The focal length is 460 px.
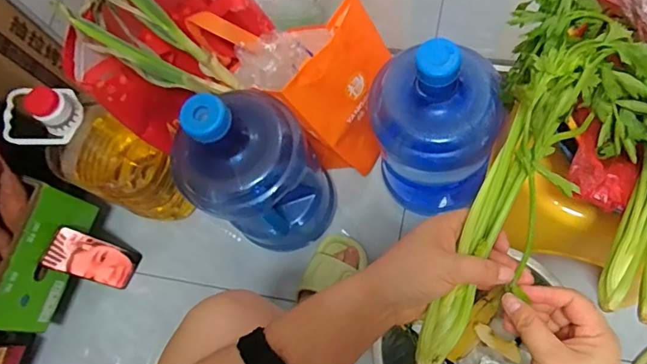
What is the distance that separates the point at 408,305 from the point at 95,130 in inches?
29.68

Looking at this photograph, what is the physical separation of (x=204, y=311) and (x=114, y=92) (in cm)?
41.7

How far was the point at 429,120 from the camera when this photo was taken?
2.138ft

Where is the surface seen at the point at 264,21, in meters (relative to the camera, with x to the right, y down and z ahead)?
(-0.085, -0.249, 0.778)

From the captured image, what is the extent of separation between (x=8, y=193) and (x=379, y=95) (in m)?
0.639

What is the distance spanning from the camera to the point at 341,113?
0.800 meters

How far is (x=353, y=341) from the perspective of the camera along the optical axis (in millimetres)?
345

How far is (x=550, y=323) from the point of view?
1.161 ft

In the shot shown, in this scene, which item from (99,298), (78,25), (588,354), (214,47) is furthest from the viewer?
(99,298)

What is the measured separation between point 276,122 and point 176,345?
1.238 feet

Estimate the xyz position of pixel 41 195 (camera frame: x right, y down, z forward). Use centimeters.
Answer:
(-45.7, 2.8, 84.7)

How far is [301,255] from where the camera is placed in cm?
98.0

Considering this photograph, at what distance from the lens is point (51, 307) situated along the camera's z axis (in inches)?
35.79

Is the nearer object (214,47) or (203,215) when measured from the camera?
(214,47)

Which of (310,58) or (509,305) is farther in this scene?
(310,58)

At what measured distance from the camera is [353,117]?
0.824 m

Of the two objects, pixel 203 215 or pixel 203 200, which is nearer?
pixel 203 200

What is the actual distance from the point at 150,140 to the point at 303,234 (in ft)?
1.003

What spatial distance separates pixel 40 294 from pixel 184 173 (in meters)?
0.386

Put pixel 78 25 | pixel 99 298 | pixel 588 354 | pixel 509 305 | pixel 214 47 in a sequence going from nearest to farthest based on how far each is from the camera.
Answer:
pixel 588 354 < pixel 509 305 < pixel 78 25 < pixel 214 47 < pixel 99 298

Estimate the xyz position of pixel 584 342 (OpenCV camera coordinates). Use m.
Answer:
(0.194, 0.119, 0.309)

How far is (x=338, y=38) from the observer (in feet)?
2.412

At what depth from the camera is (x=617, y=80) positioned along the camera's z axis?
1.377 ft
